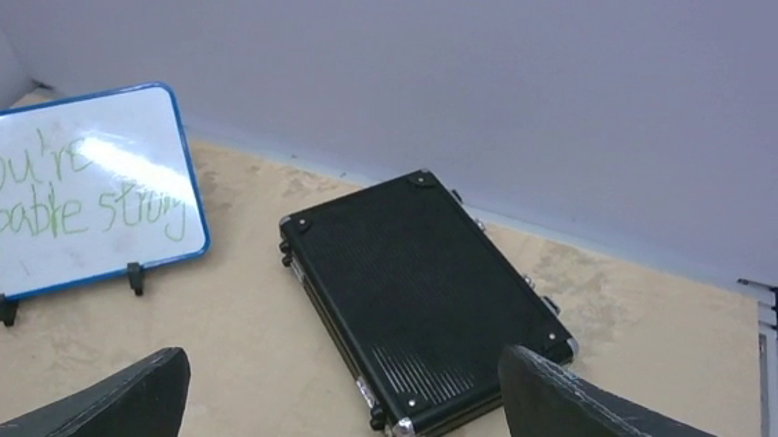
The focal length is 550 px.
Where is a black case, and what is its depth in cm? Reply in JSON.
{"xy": [420, 302], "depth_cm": 56.0}
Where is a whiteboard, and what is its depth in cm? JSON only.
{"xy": [49, 195], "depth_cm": 62.1}
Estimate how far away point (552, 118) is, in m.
0.608
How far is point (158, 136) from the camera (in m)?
0.638
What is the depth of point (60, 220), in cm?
62.4
